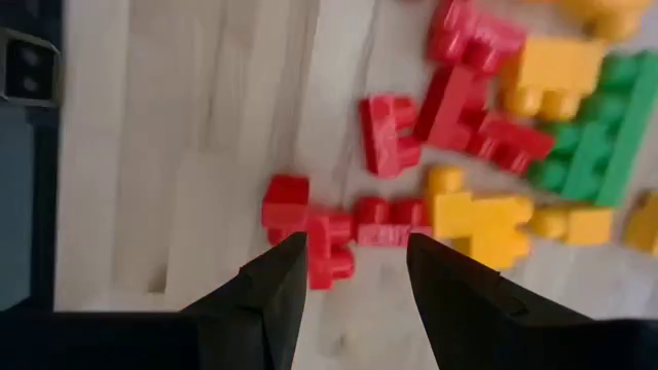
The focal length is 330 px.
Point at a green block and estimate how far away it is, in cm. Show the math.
Position in the image: (586, 169)
Edge pixels: (569, 198), (620, 54)
Apparent span = √((620 − 569)² + (198 − 54)²) = 153 px
Real span ≈ 12.0 cm
Depth = focal length × real span ÷ apparent span = 330 × 12.0 ÷ 153 = 25.9 cm
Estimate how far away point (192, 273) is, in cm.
29.4
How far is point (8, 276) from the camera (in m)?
0.279
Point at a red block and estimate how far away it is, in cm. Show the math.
Position in the image: (387, 221)
Edge pixels: (355, 221), (427, 223)
Apparent span = √((427 − 355)² + (223 − 221)²) = 72 px
Real span ≈ 6.0 cm
Depth = focal length × real span ÷ apparent span = 330 × 6.0 ÷ 72 = 27.5 cm
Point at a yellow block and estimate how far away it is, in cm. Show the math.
Position in the image: (549, 76)
Edge pixels: (502, 74), (596, 82)
Apparent span = √((596 − 502)² + (82 − 74)²) = 94 px
Real span ≈ 7.4 cm
Depth = focal length × real span ÷ apparent span = 330 × 7.4 ÷ 94 = 26.0 cm
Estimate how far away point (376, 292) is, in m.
0.315
